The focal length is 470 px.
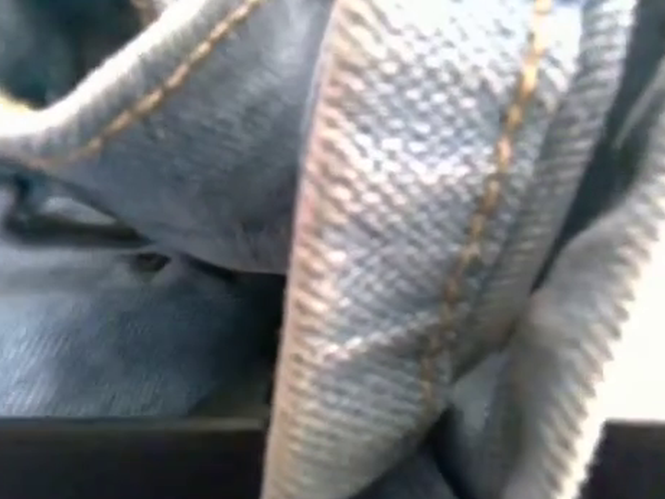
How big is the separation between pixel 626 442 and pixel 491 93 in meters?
0.037

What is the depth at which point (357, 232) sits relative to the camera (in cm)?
5.6

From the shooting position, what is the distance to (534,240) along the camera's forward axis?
0.207 feet

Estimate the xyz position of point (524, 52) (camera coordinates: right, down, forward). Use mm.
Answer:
(21, -22, 53)

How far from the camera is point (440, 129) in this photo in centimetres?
5.4

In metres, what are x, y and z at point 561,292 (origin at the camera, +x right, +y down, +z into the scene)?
(0.029, 0.005, 0.060)

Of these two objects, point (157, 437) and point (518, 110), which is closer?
point (157, 437)

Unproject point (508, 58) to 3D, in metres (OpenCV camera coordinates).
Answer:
(0.019, -0.021, 0.053)

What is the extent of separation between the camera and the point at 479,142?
56mm

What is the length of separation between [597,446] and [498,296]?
0.092 feet

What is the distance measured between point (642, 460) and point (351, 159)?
0.037 metres

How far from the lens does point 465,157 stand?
5.6 cm

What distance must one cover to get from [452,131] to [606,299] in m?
0.026

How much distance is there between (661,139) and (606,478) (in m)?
0.036

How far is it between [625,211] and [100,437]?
5.8 centimetres

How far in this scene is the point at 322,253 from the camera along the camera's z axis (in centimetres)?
5.5

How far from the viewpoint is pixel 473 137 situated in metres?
0.056

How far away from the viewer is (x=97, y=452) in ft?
0.112

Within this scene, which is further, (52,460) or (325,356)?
(325,356)

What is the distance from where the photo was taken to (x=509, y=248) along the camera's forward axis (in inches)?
2.47
